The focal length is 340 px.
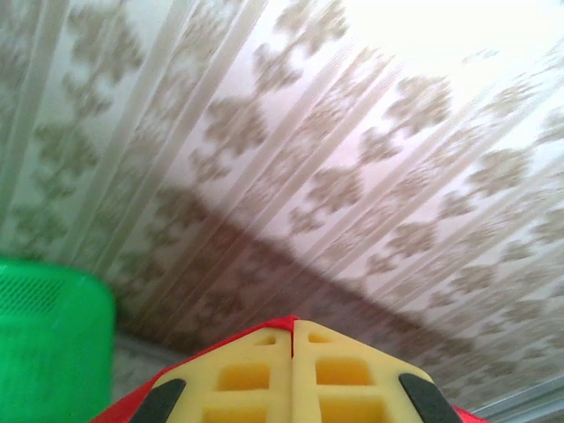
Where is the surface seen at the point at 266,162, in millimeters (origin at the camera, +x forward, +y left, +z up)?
(397, 21, 57)

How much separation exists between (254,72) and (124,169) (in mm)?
192

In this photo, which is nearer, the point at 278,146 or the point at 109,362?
the point at 278,146

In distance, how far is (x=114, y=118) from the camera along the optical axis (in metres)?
0.363

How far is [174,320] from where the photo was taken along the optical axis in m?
0.581

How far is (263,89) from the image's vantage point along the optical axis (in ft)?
1.133

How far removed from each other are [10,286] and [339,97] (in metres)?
0.496

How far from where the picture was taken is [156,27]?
309mm

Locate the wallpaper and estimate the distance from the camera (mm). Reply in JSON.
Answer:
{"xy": [291, 159], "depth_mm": 395}

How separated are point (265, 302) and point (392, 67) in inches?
15.29

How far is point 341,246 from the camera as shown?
0.480m

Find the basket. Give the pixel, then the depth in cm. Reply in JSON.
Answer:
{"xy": [44, 344], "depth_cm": 49.8}

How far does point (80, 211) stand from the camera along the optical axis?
0.438 meters

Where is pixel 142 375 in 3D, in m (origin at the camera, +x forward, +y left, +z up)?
(0.555, 0.233, -0.267)

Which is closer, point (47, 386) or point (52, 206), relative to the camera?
point (52, 206)

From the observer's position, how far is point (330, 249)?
0.484 meters

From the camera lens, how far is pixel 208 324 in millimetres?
589

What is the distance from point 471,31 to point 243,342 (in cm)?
35.5

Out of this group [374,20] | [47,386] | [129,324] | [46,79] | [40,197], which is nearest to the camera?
[374,20]
